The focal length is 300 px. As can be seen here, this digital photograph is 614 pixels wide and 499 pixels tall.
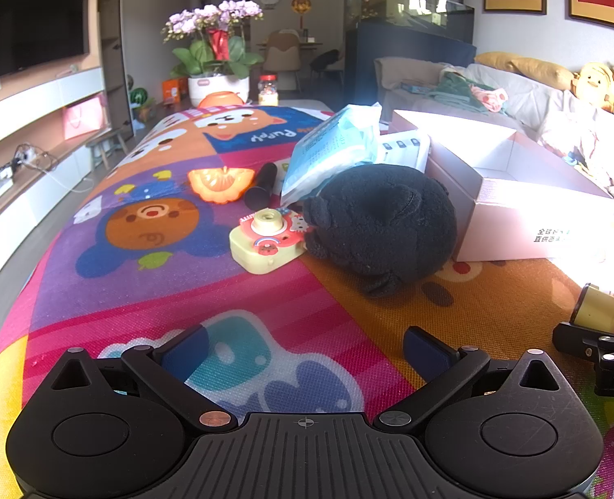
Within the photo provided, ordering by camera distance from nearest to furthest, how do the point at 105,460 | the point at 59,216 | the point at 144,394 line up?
the point at 105,460
the point at 144,394
the point at 59,216

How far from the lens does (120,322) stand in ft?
0.486

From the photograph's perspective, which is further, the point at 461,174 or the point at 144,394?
the point at 461,174

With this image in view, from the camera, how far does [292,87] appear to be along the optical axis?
3.748 m

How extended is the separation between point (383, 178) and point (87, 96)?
2.460m

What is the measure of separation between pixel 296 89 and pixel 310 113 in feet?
12.358

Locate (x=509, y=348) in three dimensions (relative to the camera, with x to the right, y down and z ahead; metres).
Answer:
(0.119, 0.057, 0.143)

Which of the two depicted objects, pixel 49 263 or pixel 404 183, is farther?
pixel 49 263

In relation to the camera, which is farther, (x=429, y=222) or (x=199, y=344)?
(x=429, y=222)

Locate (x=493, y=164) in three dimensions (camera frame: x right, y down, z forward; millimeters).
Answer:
(257, -118, 352)

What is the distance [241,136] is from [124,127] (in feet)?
8.312

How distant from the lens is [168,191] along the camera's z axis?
10.72 inches

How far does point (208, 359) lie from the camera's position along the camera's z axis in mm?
140

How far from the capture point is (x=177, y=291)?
0.176 meters

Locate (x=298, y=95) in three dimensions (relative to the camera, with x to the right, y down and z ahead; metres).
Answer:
(-0.104, -1.931, 3.494)

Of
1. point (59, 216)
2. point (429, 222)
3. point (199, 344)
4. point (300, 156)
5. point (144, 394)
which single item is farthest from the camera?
point (59, 216)

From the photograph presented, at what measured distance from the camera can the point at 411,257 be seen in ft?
0.509

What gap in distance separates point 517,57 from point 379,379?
199.0 cm

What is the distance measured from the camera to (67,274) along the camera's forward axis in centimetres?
17.3

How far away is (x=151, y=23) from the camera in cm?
251.0

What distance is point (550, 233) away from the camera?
0.641 ft

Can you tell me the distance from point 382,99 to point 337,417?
6.826ft

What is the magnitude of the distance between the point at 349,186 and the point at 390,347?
0.291 feet
